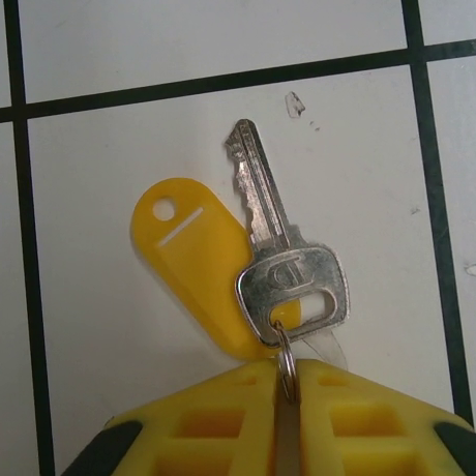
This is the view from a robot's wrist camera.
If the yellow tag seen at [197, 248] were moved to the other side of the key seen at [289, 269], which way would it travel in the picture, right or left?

right

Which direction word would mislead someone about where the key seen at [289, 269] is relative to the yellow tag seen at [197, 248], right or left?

left

